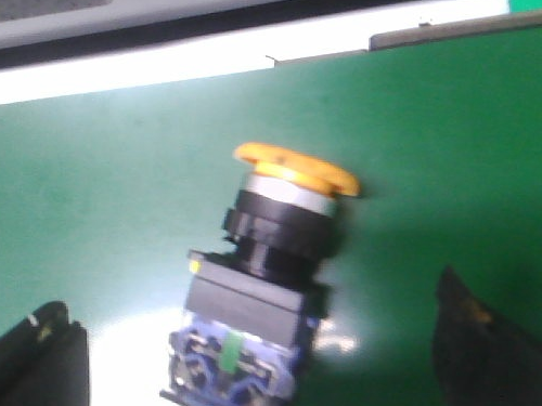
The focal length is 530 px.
[request] how far away is the button near (x=265, y=289) from the camera in this shot
[reply] approximately 13.8 centimeters
[request] Tell me which of the spot at (x=118, y=345) and the spot at (x=223, y=295) is more distant from the lens.
[reply] the spot at (x=118, y=345)
[request] which one is more distant the spot at (x=513, y=369) or the spot at (x=12, y=197)
[reply] the spot at (x=12, y=197)
[request] What distance is the spot at (x=472, y=321) from the camera at?
[reply] approximately 9.9 centimeters
[request] Determine whether the spot at (x=375, y=232) or the spot at (x=199, y=356) is closer to the camera.
[reply] the spot at (x=199, y=356)
